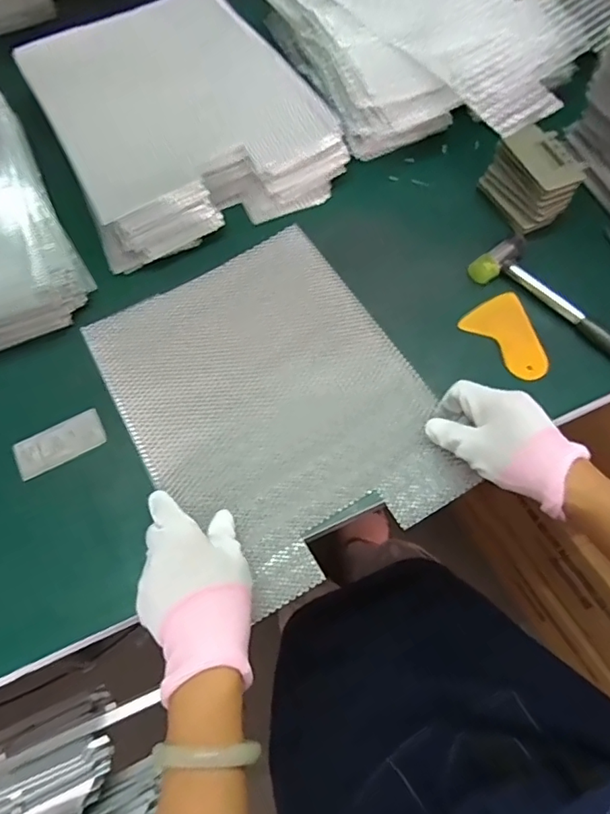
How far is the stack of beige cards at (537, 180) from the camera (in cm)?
55.7
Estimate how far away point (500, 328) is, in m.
0.512
